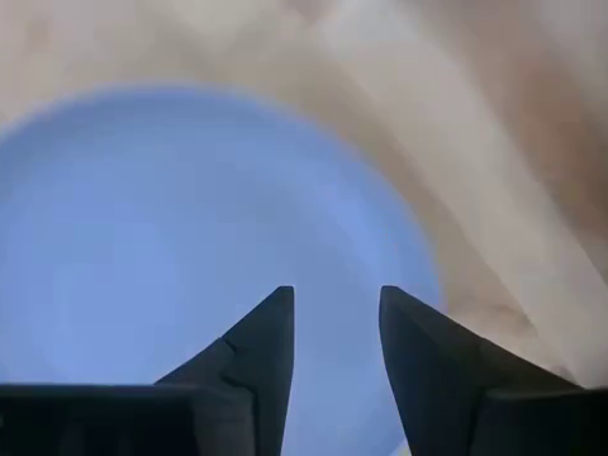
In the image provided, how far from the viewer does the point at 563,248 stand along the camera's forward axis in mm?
222

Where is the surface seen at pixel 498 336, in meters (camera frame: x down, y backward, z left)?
(0.063, -0.239, -0.113)

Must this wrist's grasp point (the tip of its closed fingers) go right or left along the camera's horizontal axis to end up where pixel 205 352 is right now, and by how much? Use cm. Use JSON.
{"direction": "left", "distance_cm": 2.5}

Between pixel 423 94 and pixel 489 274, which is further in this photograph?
pixel 489 274

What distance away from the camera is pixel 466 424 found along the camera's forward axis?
61 mm

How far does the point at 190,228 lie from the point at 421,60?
0.140m

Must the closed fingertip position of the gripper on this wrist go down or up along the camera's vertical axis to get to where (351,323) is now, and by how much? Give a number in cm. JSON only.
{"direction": "down", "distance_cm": 3.5}

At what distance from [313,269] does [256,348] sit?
154mm

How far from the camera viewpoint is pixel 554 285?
0.750 feet

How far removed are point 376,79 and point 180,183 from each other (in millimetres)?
108

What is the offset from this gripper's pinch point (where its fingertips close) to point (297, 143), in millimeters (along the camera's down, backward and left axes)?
(-60, -92, 12)

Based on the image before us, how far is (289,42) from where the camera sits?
0.613ft

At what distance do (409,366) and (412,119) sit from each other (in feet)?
0.473

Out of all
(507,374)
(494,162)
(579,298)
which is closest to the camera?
(507,374)

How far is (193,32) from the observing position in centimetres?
18.5

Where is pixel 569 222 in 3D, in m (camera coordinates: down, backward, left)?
(-0.003, -0.217, -0.140)

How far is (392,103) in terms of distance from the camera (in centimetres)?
19.6

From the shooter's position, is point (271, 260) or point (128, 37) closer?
point (128, 37)

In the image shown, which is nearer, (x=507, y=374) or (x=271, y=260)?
(x=507, y=374)

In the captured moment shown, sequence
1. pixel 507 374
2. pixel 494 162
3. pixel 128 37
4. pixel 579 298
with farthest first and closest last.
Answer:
1. pixel 579 298
2. pixel 494 162
3. pixel 128 37
4. pixel 507 374

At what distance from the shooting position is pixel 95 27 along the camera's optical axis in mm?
183

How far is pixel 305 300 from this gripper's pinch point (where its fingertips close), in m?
0.122

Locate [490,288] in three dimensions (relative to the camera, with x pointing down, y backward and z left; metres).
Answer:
(0.033, -0.228, -0.104)

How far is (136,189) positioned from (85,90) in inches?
2.02

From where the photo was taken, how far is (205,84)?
0.629ft

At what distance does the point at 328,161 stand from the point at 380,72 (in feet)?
0.156

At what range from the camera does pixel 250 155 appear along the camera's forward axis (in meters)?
0.203
